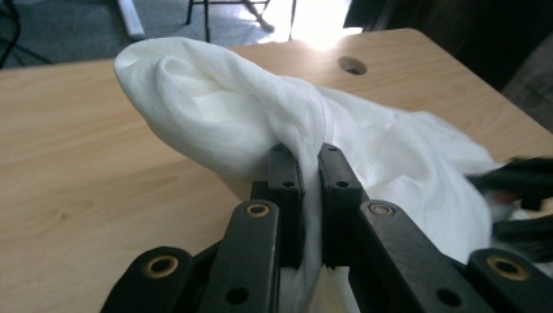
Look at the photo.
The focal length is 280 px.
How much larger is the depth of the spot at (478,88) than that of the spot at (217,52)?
0.403 meters
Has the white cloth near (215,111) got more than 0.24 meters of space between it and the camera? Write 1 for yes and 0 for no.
0
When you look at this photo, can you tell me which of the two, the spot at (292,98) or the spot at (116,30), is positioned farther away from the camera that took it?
the spot at (116,30)
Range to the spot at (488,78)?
1.238 meters
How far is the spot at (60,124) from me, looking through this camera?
0.283 meters
